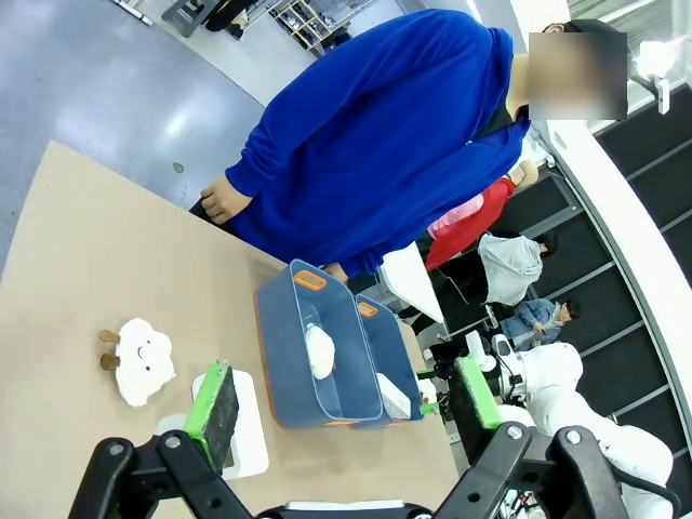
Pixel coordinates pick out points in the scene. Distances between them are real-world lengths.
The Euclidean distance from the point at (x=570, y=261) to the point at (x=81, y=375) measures 202.2 inches.
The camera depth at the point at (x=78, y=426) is 12.5 inches.
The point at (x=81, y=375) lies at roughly 13.7 inches from the camera.
